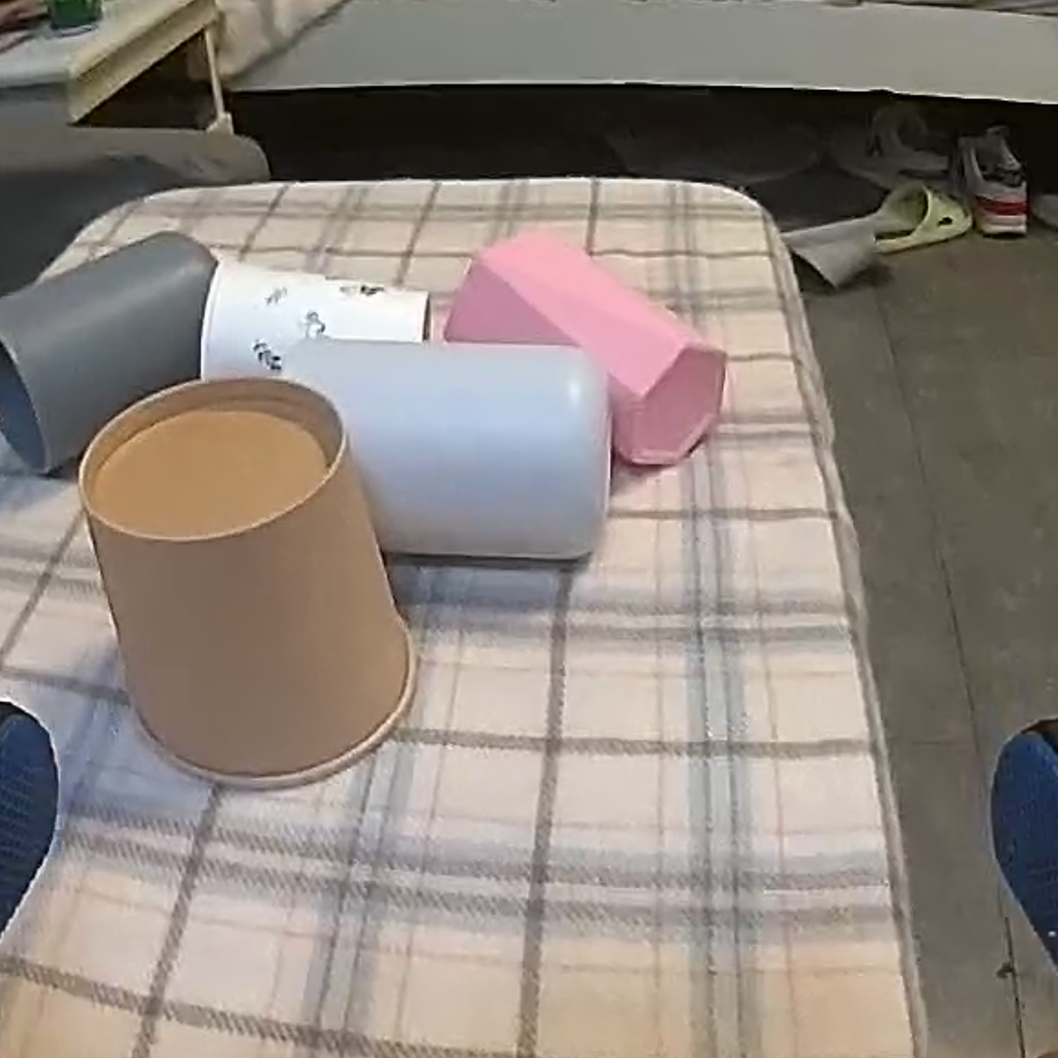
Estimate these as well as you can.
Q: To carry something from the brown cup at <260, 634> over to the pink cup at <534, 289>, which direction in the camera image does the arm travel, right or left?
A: right
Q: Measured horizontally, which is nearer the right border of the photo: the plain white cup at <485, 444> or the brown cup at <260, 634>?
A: the plain white cup
